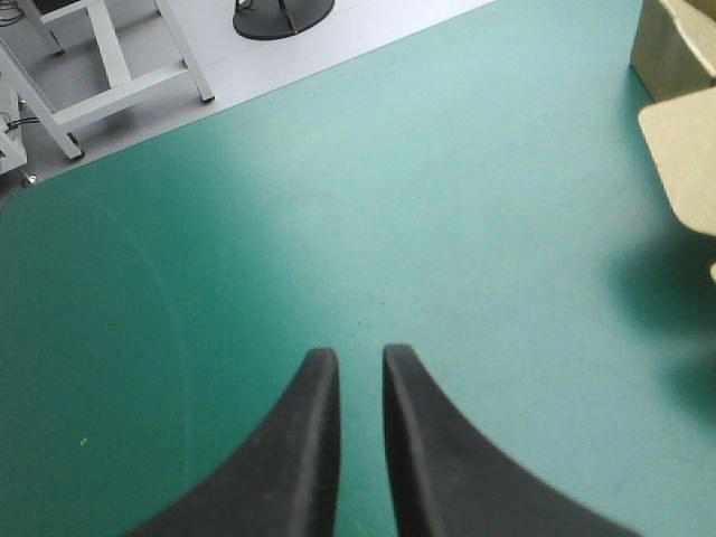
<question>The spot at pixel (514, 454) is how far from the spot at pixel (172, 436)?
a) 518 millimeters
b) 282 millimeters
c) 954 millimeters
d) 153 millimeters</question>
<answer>b) 282 millimeters</answer>
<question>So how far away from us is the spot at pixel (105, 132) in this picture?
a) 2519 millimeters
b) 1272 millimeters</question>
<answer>a) 2519 millimeters</answer>
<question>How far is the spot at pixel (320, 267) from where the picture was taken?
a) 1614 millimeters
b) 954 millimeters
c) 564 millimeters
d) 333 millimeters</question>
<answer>c) 564 millimeters</answer>
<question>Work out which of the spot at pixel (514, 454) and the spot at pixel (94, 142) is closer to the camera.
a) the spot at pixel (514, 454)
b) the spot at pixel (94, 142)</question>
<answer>a) the spot at pixel (514, 454)</answer>
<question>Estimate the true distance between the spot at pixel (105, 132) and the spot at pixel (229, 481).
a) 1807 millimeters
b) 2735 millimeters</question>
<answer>b) 2735 millimeters</answer>
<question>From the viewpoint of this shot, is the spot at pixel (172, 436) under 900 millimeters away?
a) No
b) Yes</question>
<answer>b) Yes</answer>
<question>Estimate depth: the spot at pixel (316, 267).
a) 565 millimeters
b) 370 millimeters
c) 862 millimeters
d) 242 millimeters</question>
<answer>a) 565 millimeters</answer>
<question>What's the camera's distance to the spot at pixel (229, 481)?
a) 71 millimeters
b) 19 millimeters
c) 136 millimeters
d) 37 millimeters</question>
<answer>a) 71 millimeters</answer>
